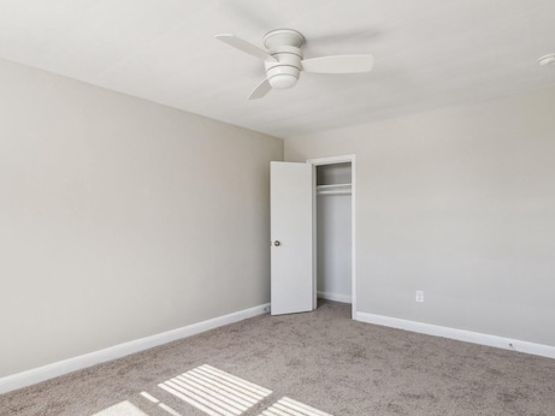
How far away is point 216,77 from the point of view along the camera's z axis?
294cm

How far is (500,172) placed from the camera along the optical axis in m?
3.52

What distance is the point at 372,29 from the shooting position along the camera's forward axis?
7.46ft

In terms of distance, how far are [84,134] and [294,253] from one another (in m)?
2.81

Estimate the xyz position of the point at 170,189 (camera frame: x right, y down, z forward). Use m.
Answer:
(-1.11, -0.19, 3.60)

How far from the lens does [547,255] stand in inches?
128

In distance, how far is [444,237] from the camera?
381 cm

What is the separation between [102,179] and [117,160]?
23 cm

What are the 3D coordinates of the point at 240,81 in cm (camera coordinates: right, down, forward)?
(-32, -106, 302)

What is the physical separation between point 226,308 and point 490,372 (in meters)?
2.65

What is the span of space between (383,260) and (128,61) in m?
3.31

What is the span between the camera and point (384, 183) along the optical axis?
425 centimetres

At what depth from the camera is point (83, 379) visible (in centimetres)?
262

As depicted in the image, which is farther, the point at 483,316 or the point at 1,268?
the point at 483,316

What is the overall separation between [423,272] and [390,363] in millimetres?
1263

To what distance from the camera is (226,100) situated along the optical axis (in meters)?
3.50

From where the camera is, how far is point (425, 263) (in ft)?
12.9

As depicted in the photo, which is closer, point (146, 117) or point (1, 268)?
point (1, 268)

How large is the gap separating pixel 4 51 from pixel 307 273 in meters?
3.82

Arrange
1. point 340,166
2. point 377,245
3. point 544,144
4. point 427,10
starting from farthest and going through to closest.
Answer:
point 340,166, point 377,245, point 544,144, point 427,10

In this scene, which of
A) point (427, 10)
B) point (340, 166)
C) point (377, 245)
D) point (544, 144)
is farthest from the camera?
point (340, 166)

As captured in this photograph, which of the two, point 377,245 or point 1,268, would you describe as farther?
point 377,245

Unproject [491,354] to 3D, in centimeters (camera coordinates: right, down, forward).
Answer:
(195, 134, 326)
